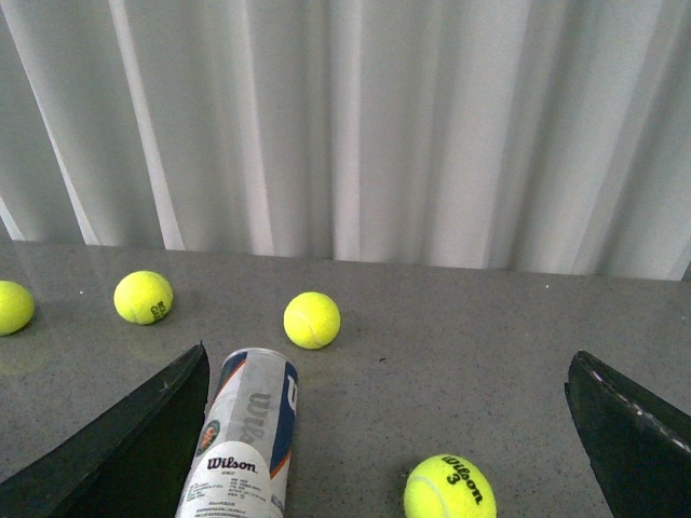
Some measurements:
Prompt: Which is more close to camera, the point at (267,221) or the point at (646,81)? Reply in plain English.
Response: The point at (646,81) is in front.

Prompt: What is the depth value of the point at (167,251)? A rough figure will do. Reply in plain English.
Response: It's about 73 centimeters away.

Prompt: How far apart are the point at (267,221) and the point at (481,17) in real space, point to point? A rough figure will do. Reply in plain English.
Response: They're about 41 centimeters apart.

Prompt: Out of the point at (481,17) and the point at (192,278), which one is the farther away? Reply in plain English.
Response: It's the point at (192,278).

